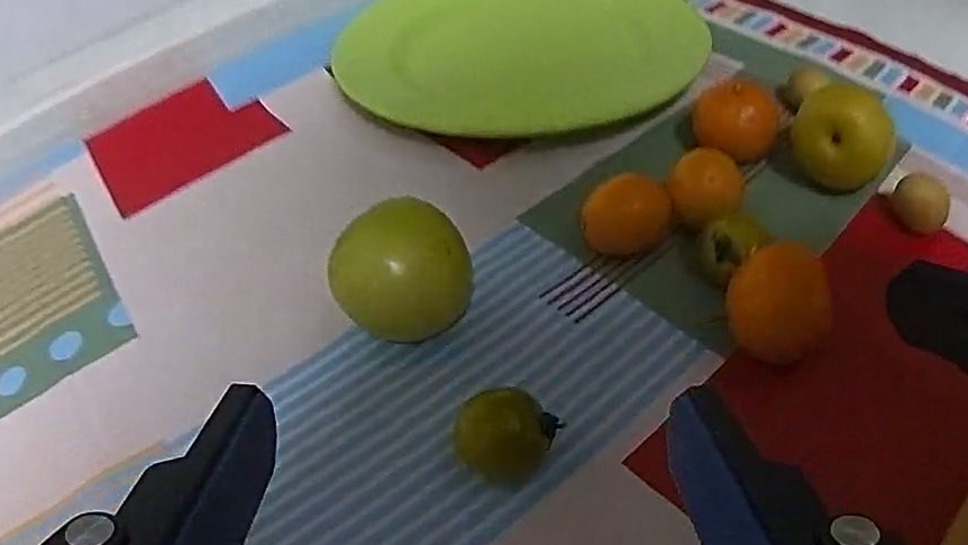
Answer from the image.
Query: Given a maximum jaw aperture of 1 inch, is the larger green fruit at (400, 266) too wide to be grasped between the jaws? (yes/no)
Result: yes
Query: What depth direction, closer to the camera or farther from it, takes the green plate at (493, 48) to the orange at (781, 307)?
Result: closer
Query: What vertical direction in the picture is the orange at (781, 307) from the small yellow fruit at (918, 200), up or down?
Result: down
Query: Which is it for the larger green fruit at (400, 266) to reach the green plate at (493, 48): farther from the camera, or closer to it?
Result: farther
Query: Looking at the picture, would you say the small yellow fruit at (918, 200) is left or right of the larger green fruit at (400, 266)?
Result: right
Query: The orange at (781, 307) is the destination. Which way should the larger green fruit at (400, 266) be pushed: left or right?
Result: right
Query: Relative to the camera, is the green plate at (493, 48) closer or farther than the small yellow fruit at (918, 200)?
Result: farther
